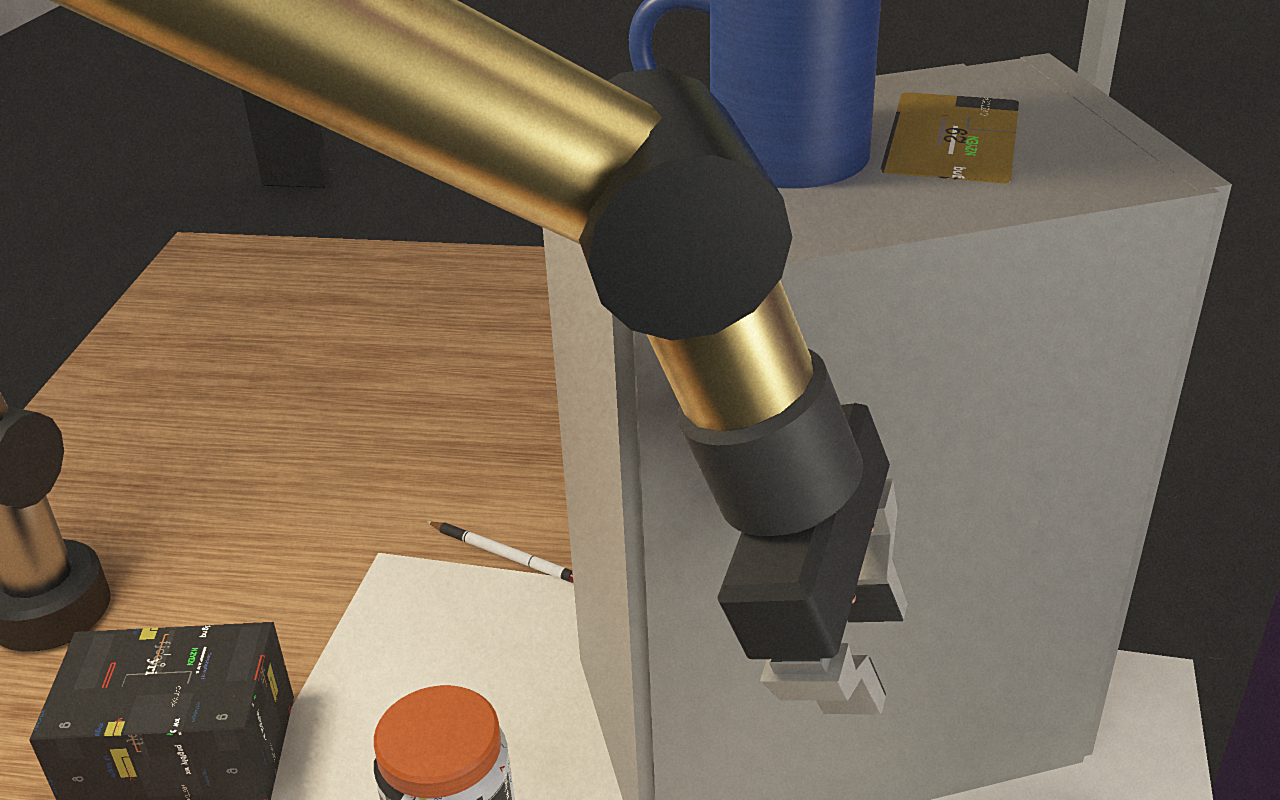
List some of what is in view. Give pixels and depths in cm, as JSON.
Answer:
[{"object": "mug", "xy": [787, 79], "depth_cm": 53.4}, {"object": "card", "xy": [952, 138], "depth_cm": 59.4}]

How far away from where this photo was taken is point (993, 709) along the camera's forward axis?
2.308ft

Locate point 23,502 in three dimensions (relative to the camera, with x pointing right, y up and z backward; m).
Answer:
(-0.364, -0.060, -0.793)

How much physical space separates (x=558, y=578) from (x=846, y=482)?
48.2cm

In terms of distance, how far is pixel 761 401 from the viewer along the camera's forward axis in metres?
0.41

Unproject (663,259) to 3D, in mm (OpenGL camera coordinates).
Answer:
(6, 38, -367)

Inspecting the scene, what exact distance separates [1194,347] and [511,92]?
2258 mm

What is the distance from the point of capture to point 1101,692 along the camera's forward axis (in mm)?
725

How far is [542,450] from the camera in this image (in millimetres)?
1002

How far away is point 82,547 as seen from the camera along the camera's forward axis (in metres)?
0.88

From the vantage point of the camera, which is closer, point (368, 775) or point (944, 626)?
point (944, 626)

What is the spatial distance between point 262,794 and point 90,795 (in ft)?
0.30

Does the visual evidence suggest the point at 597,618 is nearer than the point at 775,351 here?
No

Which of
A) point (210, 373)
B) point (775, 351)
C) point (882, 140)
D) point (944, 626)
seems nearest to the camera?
point (775, 351)

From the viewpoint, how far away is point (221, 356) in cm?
112.2

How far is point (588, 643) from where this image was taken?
77.1 cm

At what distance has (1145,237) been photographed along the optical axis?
0.55 metres

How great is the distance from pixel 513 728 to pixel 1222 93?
300.9 cm
